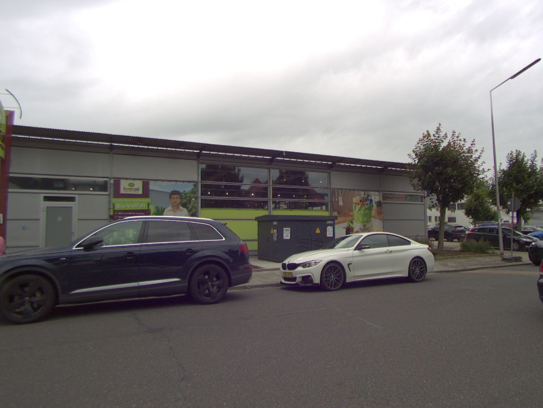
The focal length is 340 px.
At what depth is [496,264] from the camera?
12994 mm

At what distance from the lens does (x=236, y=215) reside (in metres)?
17.0

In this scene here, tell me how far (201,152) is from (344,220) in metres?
8.88

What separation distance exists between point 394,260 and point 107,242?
689 centimetres

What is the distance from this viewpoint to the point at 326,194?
19391mm

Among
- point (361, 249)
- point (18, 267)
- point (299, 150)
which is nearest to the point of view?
point (18, 267)

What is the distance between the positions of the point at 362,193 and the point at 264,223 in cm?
813

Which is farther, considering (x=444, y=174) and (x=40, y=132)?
(x=444, y=174)

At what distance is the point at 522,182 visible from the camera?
23.0 metres

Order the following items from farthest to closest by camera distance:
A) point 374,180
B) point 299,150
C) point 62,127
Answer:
point 374,180 → point 299,150 → point 62,127

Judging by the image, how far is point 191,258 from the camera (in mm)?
6649

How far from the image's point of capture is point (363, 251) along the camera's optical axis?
8666 millimetres

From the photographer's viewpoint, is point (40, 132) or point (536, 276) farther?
point (40, 132)

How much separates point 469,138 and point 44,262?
19.2m

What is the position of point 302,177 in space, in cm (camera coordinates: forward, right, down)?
(2341, 211, -173)

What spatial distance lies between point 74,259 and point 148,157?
1018 centimetres

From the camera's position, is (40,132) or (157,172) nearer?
(40,132)

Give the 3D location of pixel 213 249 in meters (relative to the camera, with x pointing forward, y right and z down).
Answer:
(6.93, -1.17, 0.88)

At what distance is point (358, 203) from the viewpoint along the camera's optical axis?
20277 millimetres

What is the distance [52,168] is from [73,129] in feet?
5.86

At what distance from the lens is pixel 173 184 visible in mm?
15695

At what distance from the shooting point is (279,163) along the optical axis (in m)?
18.0

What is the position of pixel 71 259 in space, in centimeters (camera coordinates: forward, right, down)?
(584, -339, 90)
